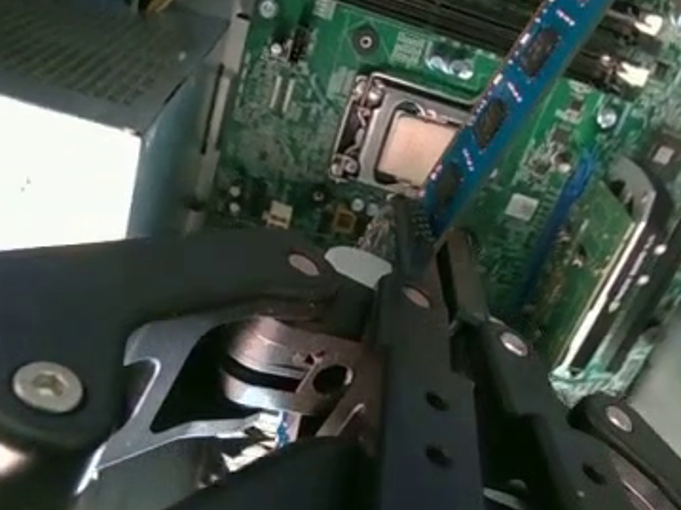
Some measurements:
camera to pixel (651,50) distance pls Around 30.7 cm.
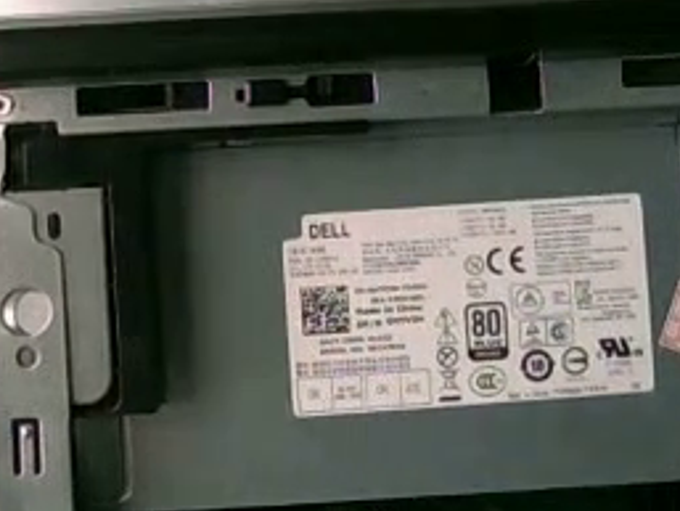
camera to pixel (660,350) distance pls Around 22.9 cm.
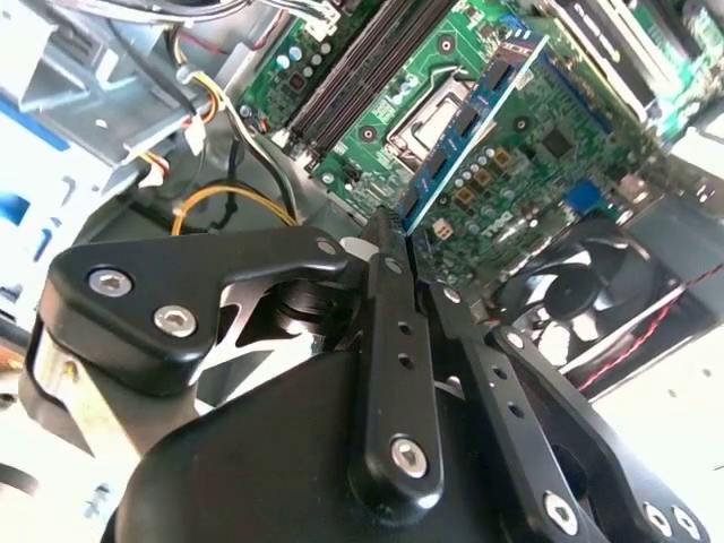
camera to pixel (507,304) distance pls Around 30.4 cm.
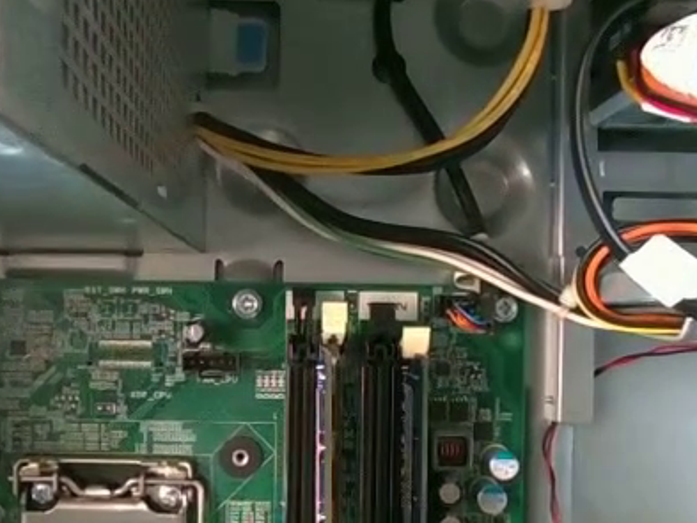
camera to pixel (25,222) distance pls Around 13.5 cm.
